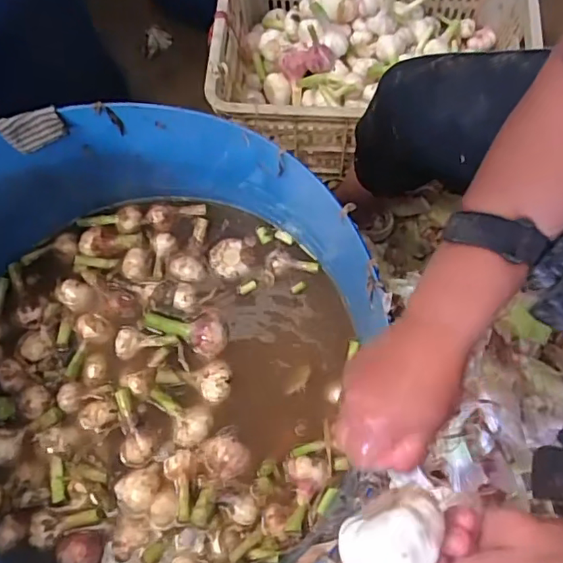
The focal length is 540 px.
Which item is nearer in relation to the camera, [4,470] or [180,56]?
[4,470]

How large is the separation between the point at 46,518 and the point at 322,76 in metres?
0.805

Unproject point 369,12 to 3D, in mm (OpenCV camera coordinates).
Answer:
(158, -483, 952)

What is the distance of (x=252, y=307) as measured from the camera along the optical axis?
0.809m

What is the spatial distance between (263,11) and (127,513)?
95.0 centimetres

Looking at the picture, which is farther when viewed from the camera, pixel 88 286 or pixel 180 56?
pixel 180 56

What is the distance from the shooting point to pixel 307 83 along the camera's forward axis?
0.959 metres

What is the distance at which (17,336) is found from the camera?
816 mm

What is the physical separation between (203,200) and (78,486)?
1.482 feet

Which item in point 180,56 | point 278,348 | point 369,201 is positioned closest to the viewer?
point 278,348

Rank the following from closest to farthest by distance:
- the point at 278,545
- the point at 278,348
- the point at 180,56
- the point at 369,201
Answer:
the point at 278,545 < the point at 278,348 < the point at 369,201 < the point at 180,56

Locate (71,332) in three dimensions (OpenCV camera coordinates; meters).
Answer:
(-0.308, 0.075, 0.808)

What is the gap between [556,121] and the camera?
1.167 feet

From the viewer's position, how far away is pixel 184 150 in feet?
2.462

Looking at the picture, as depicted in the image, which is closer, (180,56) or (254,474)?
(254,474)

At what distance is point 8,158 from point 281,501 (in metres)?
0.564

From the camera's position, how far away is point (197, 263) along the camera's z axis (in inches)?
33.00

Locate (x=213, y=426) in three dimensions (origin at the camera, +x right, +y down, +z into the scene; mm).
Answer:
(-93, 199, 754)

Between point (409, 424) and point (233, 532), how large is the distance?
44.5cm

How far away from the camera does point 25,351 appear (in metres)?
0.804

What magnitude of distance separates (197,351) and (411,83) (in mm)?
463

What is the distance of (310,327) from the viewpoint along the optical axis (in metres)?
0.796

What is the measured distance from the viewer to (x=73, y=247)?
0.863 metres
